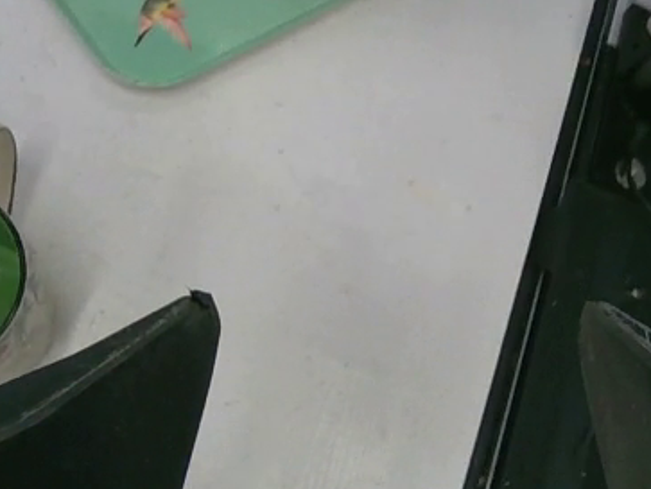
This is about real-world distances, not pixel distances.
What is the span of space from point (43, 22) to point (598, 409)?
1.627 ft

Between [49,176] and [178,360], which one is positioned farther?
[49,176]

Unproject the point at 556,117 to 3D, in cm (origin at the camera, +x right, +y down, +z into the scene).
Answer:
(19.9, -10.9, 58.5)

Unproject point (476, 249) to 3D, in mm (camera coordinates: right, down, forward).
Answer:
(117, 4, 536)

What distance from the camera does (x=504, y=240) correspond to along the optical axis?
0.543m

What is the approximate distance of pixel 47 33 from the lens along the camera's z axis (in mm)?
515

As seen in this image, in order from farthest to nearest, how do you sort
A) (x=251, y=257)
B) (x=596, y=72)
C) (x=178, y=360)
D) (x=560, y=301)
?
(x=596, y=72)
(x=560, y=301)
(x=251, y=257)
(x=178, y=360)

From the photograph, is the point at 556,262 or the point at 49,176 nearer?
the point at 49,176

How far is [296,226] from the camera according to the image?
51.3cm

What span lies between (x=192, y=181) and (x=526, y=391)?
0.285 meters

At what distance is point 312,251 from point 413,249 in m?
0.076

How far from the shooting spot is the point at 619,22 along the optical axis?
62.4 centimetres

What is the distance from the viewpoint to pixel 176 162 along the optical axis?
0.508m

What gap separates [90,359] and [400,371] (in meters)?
0.403

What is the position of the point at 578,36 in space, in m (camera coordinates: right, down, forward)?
(0.230, -0.189, 0.614)

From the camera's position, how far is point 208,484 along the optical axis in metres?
0.456

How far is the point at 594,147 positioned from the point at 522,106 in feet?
0.232

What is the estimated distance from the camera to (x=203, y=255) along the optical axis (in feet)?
1.622

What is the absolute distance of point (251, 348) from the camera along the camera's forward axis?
19.03 inches

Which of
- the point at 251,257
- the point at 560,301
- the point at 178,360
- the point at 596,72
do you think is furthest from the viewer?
the point at 596,72

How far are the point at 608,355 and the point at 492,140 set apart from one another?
1.525 ft

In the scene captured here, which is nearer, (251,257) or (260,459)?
(260,459)

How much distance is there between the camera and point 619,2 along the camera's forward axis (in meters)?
0.633
